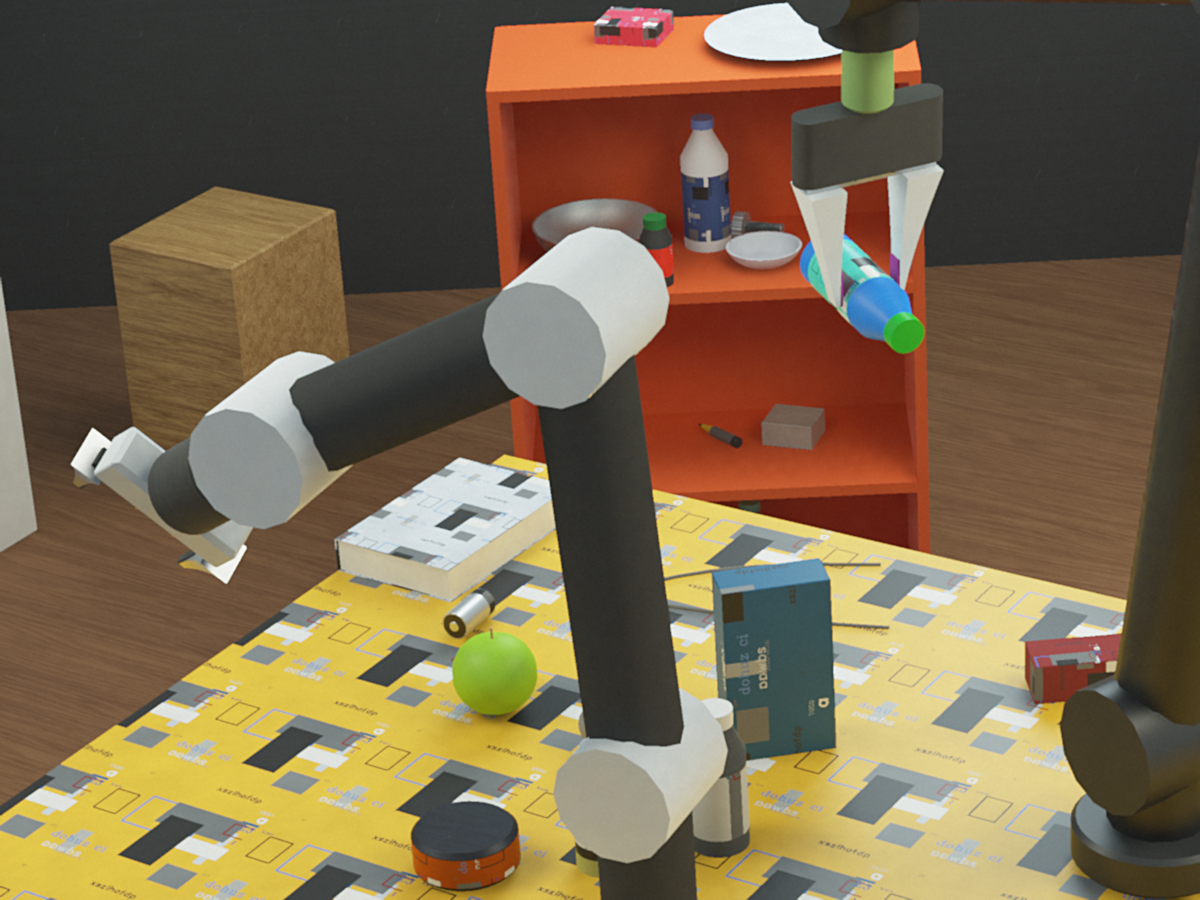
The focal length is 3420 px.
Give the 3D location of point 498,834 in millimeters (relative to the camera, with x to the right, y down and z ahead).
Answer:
(-79, 300, 2664)

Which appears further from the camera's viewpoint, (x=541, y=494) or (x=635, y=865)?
(x=541, y=494)

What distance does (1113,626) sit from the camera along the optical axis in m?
2.976

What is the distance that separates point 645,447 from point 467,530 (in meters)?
0.833

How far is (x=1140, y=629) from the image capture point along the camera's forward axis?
251.7 cm

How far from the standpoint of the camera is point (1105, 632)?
2.967 meters

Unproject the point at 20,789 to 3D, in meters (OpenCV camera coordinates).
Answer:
(-0.777, 0.455, 4.582)

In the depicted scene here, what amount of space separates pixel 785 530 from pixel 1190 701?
702mm

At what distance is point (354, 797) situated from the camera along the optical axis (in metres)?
2.794

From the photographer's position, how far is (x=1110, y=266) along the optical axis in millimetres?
5965

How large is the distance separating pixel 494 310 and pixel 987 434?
3.202 metres

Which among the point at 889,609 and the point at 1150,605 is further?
the point at 889,609

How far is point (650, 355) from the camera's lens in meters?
4.771

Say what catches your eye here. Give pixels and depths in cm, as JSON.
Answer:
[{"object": "book", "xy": [449, 530], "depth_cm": 314.5}, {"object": "can", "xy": [465, 845], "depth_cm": 265.2}]

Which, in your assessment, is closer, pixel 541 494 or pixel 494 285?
pixel 541 494

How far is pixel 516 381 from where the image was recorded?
227.6cm

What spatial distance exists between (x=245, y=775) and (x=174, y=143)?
3.233 meters

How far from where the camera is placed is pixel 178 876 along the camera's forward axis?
2702 millimetres
